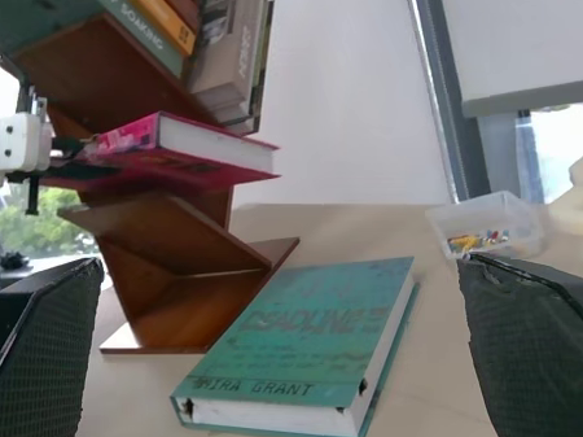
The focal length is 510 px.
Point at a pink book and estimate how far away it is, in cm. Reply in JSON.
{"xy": [161, 147], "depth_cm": 41.3}
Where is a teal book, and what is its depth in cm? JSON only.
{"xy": [299, 367], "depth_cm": 40.9}
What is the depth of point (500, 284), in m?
0.09
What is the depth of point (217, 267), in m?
0.72
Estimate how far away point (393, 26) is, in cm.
87.7
